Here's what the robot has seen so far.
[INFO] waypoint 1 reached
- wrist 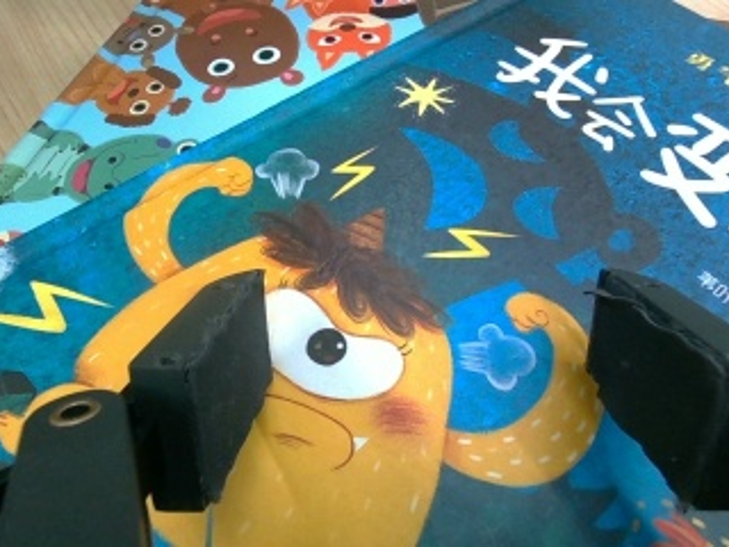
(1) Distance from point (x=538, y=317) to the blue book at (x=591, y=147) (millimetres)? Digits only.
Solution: 56
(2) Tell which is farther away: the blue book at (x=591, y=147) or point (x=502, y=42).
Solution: point (x=502, y=42)
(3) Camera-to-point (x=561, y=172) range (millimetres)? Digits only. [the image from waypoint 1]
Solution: 129
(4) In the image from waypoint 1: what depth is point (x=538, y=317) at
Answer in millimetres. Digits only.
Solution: 109
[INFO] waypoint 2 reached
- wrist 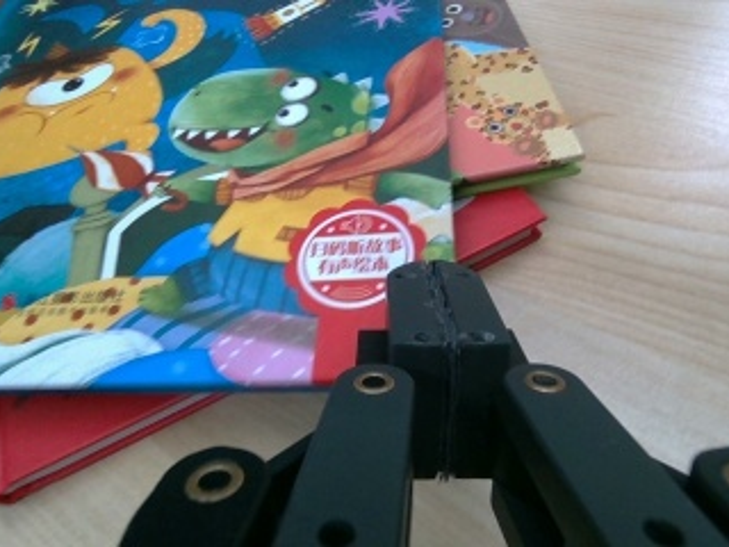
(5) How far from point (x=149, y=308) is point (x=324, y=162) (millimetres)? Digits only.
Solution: 64
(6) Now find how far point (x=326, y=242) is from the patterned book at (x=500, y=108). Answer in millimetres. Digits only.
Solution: 76
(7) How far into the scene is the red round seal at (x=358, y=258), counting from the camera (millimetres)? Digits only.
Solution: 129
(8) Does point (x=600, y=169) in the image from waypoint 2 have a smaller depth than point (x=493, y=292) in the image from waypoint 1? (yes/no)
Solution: no
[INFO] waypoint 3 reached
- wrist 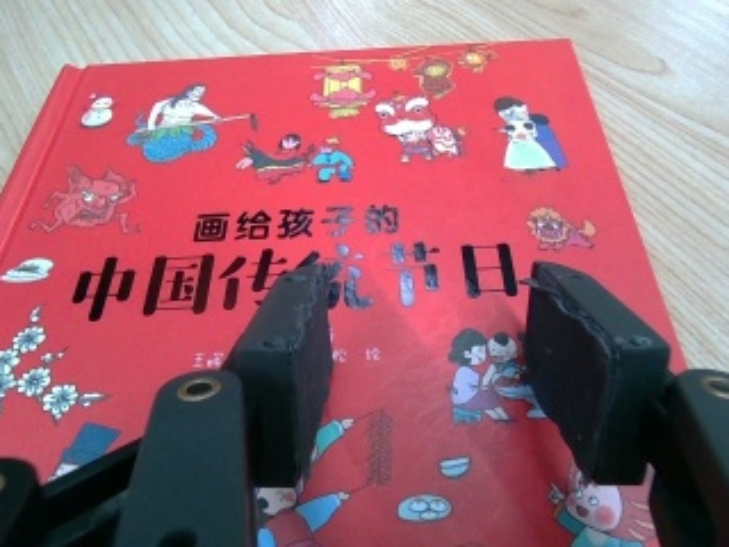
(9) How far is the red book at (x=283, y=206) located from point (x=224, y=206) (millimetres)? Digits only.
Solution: 16
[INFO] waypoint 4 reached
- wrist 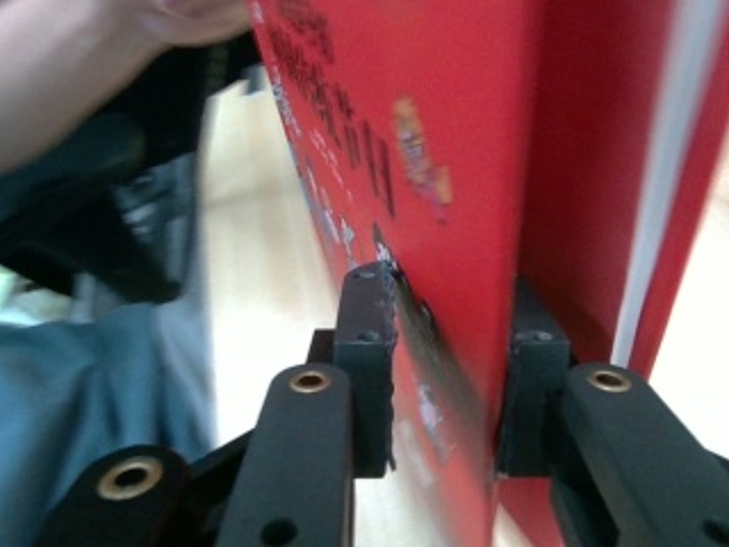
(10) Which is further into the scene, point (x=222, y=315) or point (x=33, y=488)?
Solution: point (x=222, y=315)
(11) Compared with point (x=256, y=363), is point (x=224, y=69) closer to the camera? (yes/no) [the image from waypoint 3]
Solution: no
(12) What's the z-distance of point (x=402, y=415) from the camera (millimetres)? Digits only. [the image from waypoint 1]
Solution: 99
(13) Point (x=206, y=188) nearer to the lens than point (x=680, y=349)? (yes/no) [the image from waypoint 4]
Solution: no
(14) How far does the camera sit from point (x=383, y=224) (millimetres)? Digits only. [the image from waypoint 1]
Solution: 123
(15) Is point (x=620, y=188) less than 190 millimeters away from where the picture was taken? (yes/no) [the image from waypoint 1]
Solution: yes
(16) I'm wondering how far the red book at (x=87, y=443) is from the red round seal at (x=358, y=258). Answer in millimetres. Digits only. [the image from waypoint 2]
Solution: 88
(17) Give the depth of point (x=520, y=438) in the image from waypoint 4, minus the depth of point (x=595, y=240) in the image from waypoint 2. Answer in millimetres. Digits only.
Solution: -72
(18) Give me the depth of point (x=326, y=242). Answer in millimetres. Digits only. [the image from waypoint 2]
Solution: 134
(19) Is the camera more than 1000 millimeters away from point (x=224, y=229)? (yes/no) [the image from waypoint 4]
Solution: no
